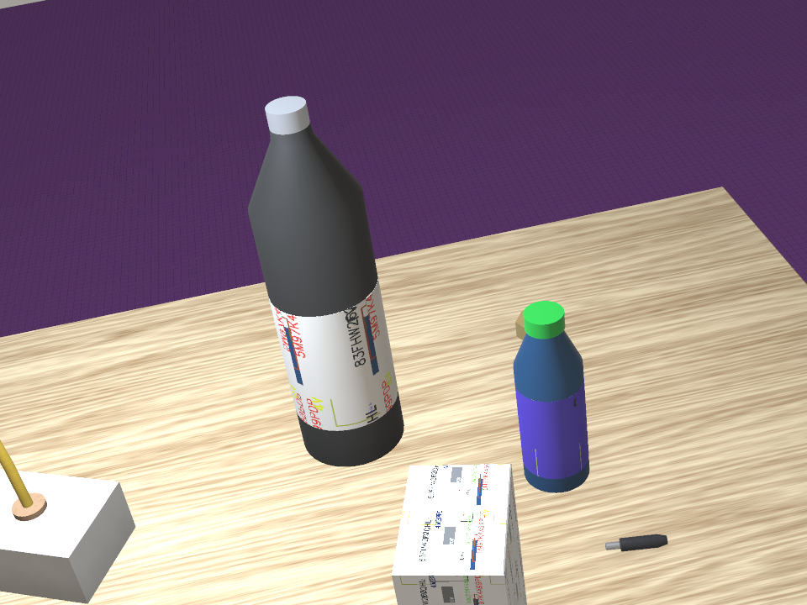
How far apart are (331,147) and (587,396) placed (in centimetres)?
263.2

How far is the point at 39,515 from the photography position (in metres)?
0.90

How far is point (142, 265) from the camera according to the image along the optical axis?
123.48 inches

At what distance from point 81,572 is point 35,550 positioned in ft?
0.12

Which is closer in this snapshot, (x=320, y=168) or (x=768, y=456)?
(x=320, y=168)

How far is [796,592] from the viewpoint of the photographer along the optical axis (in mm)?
815

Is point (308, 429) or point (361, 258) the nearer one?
point (361, 258)

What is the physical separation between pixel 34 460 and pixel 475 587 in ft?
1.74

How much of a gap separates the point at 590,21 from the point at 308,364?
11.185 ft

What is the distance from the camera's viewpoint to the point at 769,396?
3.233 ft

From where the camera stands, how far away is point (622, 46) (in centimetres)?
388.4

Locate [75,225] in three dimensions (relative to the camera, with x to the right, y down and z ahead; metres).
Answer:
(-0.941, -0.221, 3.374)

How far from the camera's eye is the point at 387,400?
0.97 m

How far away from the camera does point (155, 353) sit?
1.16 meters

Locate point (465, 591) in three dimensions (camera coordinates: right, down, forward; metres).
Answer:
(0.035, 0.165, 0.672)

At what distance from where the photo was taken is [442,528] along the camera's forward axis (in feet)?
2.28
